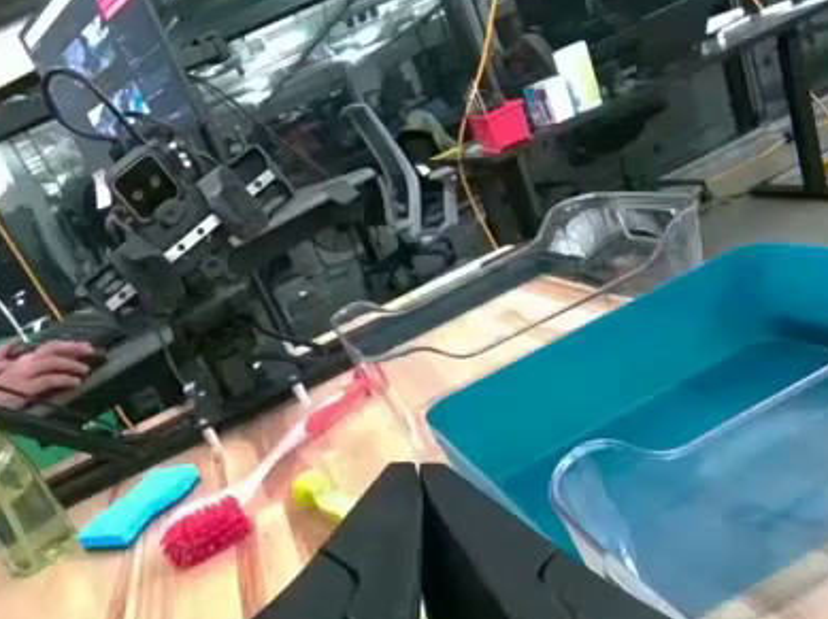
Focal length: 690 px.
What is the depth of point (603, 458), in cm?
25.3
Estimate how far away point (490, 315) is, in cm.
73.9
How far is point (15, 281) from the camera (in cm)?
356.0
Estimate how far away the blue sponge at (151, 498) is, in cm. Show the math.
Physical span ≈ 11.5 cm
Edge pixels: (91, 549), (190, 466)
Span in pixels = √((190 - 91)² + (549 - 466)²) = 129 px
Distance from the camera = focal length × physical span / span in pixels = 690 × 11.5 / 129 = 61.5 cm
